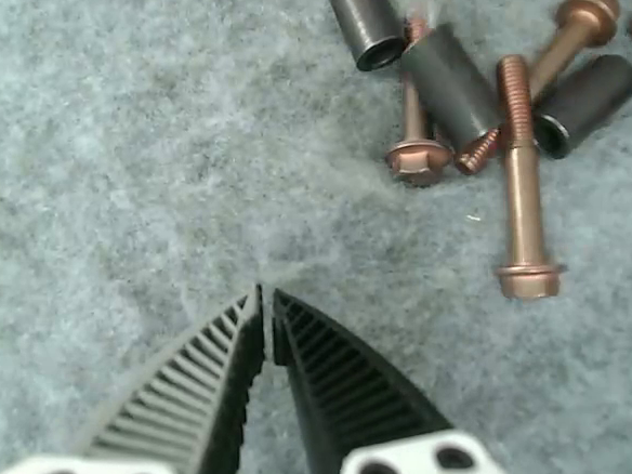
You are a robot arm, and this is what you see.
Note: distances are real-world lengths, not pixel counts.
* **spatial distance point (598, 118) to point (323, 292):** 0.102 m.
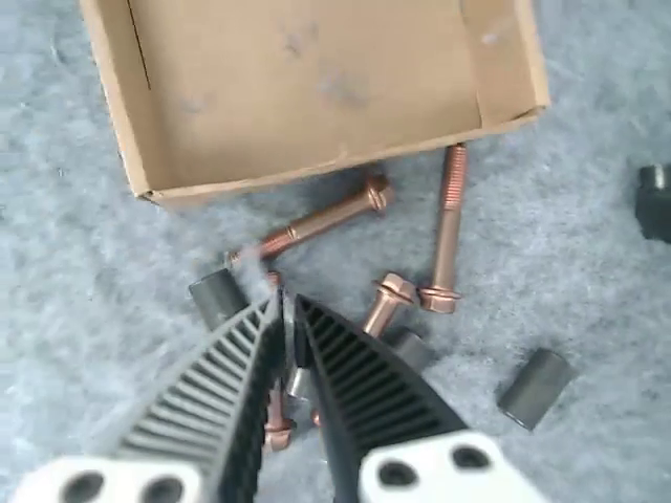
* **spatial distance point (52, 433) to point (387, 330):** 0.163 m.
